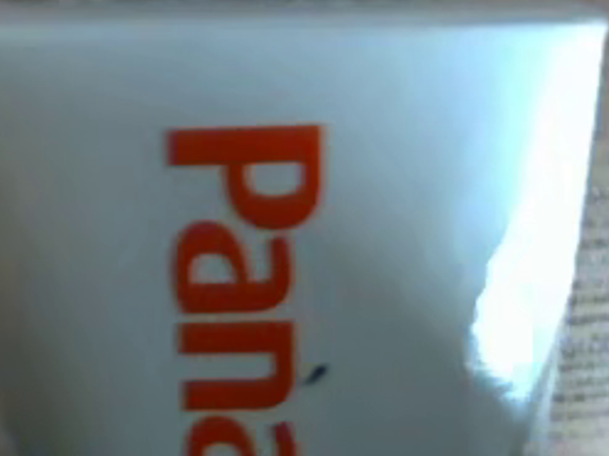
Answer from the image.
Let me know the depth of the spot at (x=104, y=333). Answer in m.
0.063
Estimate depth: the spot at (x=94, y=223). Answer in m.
0.061
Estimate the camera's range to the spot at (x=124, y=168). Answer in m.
0.059
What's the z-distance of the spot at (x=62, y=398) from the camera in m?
0.065
